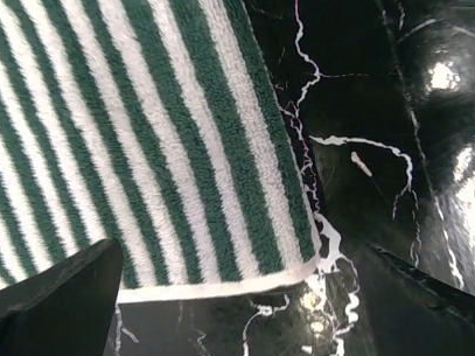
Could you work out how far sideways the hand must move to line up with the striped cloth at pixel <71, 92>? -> left: 6.6 cm
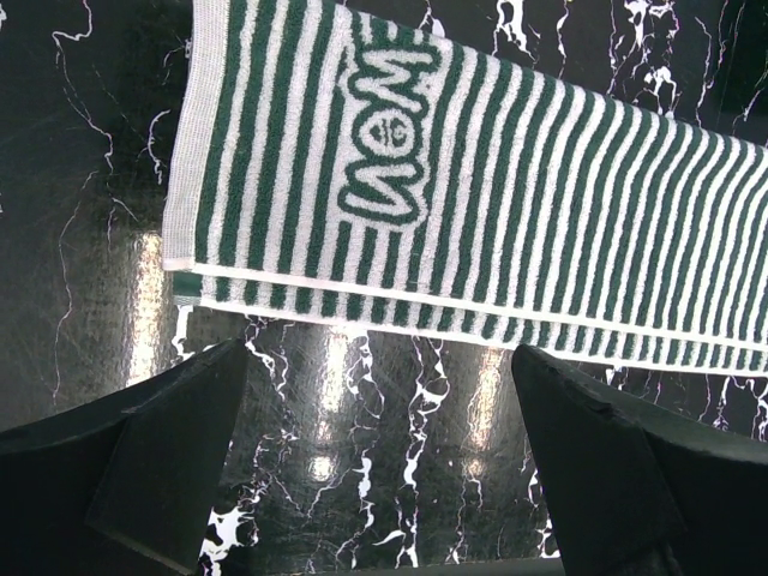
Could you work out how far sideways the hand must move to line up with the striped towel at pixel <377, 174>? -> left: 0.4 cm
